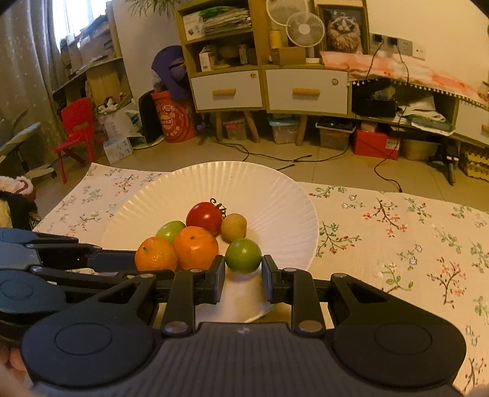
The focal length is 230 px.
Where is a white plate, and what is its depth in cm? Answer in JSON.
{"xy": [279, 211], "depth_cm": 22.1}
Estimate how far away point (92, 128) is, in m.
1.25
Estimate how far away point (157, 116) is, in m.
1.28
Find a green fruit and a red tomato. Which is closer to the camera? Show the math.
Green fruit: at (243, 254), depth ~ 14.4 cm
Red tomato: at (206, 215), depth ~ 21.8 cm
Compare the depths: 14.4 < 21.8
Closer to the camera: green fruit
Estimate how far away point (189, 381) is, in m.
0.04
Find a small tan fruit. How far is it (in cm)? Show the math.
Location: (233, 228)
Edge pixels: (221, 227), (246, 227)
Span in the image = 246 - 221 = 25 px
Actual span ~ 2.4 cm
Distance from the camera = focal length * actual span / span in the image = 230 * 2.4 / 25 = 22.1 cm
